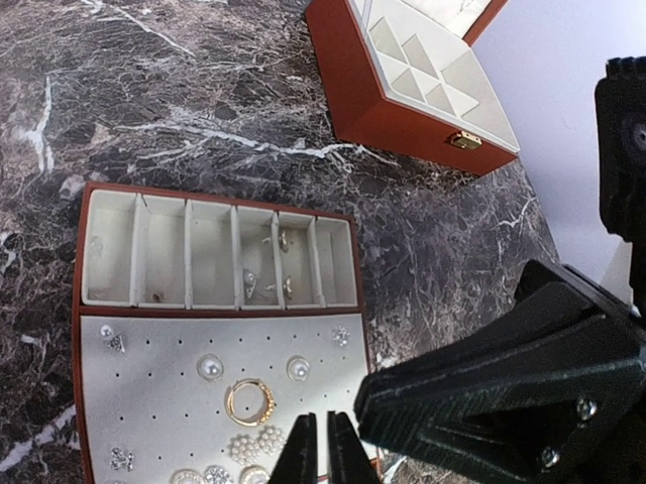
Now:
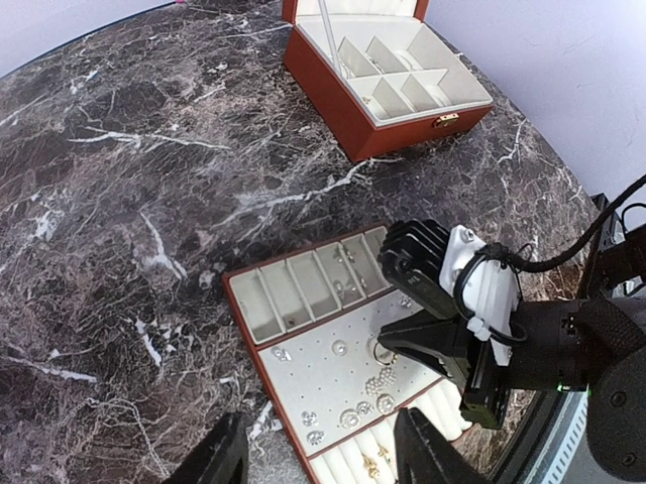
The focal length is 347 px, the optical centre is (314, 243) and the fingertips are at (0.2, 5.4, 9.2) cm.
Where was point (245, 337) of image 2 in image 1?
[75, 286]
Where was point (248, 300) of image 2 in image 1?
[108, 237]
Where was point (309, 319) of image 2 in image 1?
[182, 301]
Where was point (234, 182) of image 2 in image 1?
[177, 90]
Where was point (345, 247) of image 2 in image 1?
[282, 226]
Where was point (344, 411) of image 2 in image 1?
[182, 470]
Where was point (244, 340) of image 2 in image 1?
[73, 291]
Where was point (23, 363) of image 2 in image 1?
out of view
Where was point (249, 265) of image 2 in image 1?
[131, 185]
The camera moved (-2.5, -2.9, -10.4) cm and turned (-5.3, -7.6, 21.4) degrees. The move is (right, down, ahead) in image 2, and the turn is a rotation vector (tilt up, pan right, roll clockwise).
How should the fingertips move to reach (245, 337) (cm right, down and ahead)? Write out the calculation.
Match in image 1: (75, 286)
Lens distortion: too large to triangulate
Depth by eye ≈ 24.3 cm
Right of the camera ≈ -5.0 cm
Down from the camera ≈ 6.8 cm
Offset = (right, down, depth) − fingertips = (-5.0, 6.8, 24.3) − (0.2, 5.4, 9.2) = (-5.2, 1.4, 15.1) cm
Is that point where the fingertips would close? no
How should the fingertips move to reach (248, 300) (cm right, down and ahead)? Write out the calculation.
Match in image 1: (108, 237)
Lens distortion: too large to triangulate
Depth by eye ≈ 25.5 cm
Right of the camera = (x − centre x) × depth ÷ focal length = (248 − 314) × 25.5 ÷ 347 = -4.9 cm
Down from the camera = (y − centre y) × depth ÷ focal length = (300 − 243) × 25.5 ÷ 347 = 4.2 cm
Offset = (right, down, depth) − fingertips = (-4.9, 4.2, 25.5) − (0.2, 5.4, 9.2) = (-5.1, -1.2, 16.3) cm
Is that point where the fingertips would close? no
